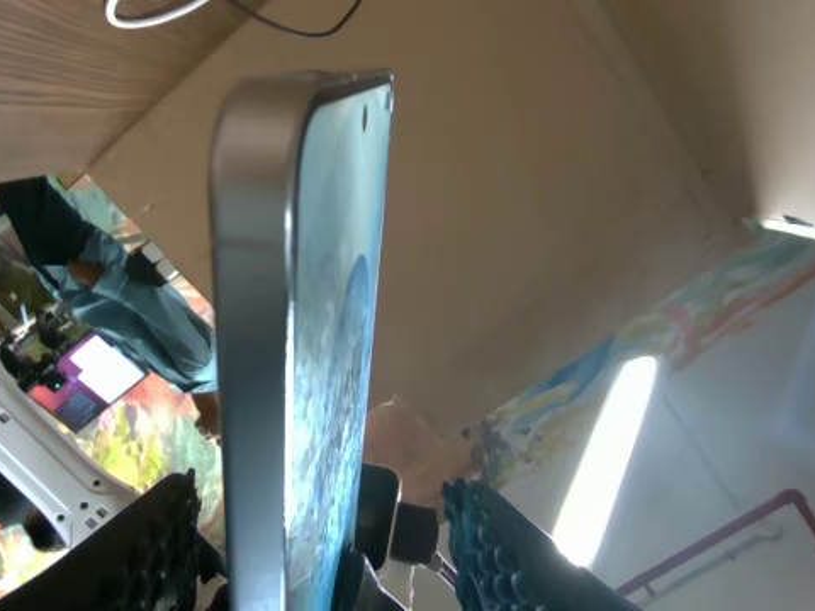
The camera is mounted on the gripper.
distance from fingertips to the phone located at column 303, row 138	3 in
